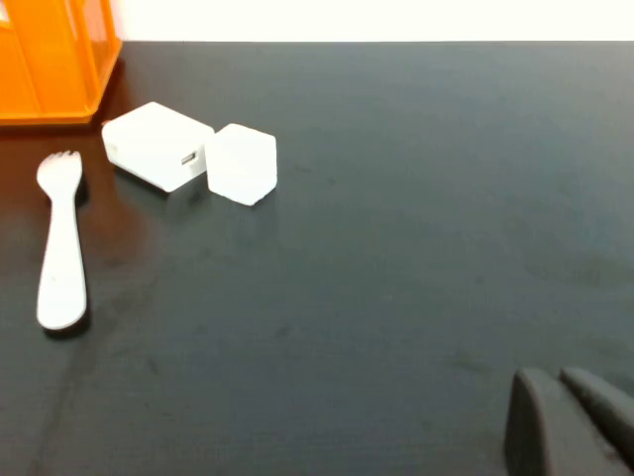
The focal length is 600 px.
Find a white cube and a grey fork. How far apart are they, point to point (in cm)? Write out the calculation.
White cube: at (242, 164), depth ≈ 34.9 cm
Grey fork: at (62, 244), depth ≈ 32.3 cm
Gap in the image plane ≈ 10.4 cm
Depth gap = 34.9 − 32.3 = 2.6 cm
Total distance = √(gap in the image plane² + depth gap²) = √(10.4² + 2.6²) = 10.7 cm
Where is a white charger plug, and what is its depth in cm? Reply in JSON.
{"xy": [157, 145], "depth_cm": 36.4}
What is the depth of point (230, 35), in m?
0.558
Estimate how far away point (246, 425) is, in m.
0.250
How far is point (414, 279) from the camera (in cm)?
31.8
